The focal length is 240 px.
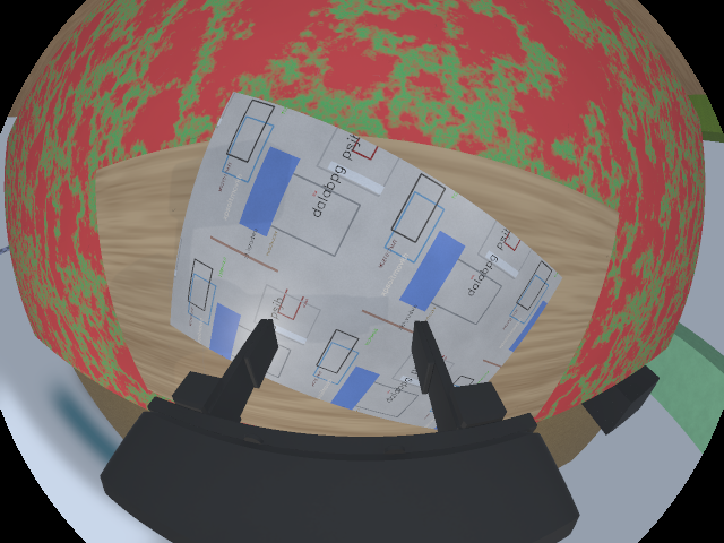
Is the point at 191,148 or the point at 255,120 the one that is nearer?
the point at 255,120

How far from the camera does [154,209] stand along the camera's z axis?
0.13 meters

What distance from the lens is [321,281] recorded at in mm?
126

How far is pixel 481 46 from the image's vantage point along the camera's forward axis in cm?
10.0

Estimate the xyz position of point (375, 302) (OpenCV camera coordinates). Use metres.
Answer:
(0.007, 0.017, 0.131)

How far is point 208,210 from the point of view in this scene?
112 millimetres

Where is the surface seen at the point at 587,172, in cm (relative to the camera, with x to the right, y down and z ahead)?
(18.9, -8.3, 12.6)

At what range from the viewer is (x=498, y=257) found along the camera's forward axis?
124mm

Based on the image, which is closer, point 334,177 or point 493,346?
point 334,177

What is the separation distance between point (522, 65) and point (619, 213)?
0.562 ft

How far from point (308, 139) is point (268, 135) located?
0.069 ft

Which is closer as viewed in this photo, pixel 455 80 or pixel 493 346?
pixel 455 80

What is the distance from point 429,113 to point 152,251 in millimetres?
224

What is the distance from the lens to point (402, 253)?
0.12m

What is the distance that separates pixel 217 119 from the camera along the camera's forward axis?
0.380 ft

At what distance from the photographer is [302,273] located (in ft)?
0.41

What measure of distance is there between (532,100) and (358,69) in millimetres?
125
